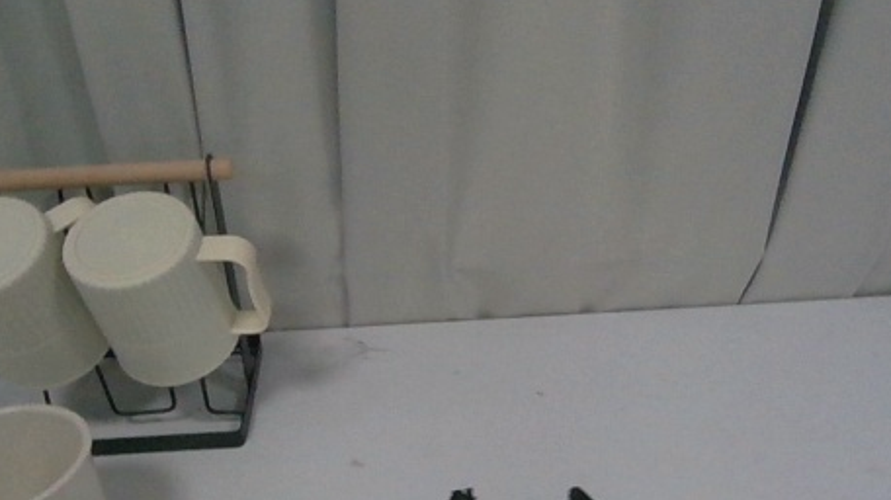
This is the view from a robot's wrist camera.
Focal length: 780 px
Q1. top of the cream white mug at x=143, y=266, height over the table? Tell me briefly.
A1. The top of the cream white mug at x=143, y=266 is 17.2 cm above the table.

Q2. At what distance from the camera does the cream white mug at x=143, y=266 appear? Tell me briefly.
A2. The cream white mug at x=143, y=266 sits 42.5 cm from the camera.

